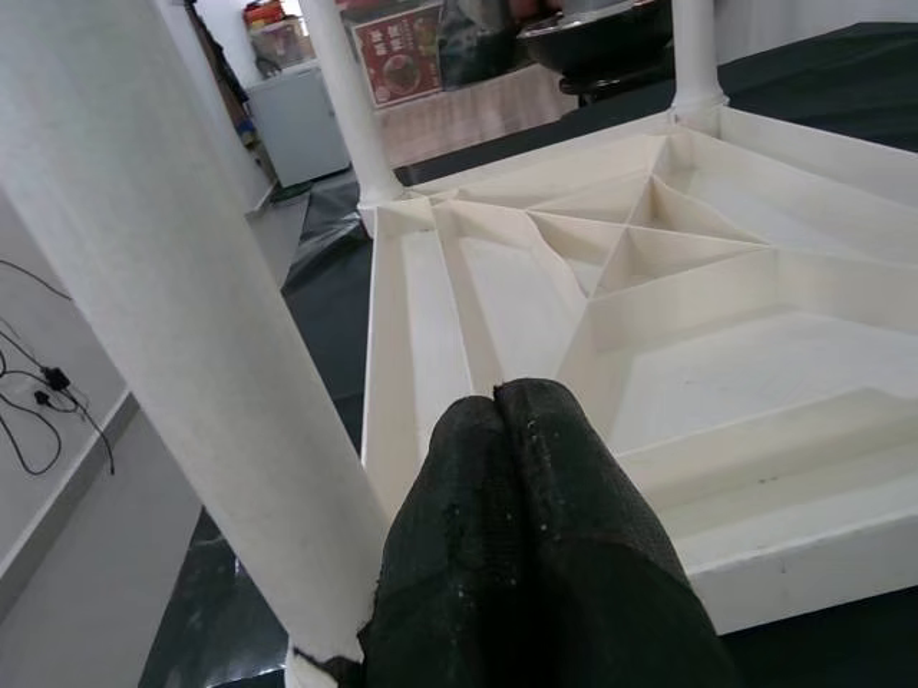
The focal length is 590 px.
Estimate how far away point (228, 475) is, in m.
0.085
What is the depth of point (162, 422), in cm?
8.6
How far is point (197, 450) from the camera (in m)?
0.085
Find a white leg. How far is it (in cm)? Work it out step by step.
Location: (109, 168)
Edge pixels: (113, 360), (275, 288)
Size in the image = √((275 − 113)² + (360 − 288)²) = 177 px
Physical size ≈ 2.5 cm
Distance = focal length × physical size / size in the image = 590 × 2.5 / 177 = 8.3 cm
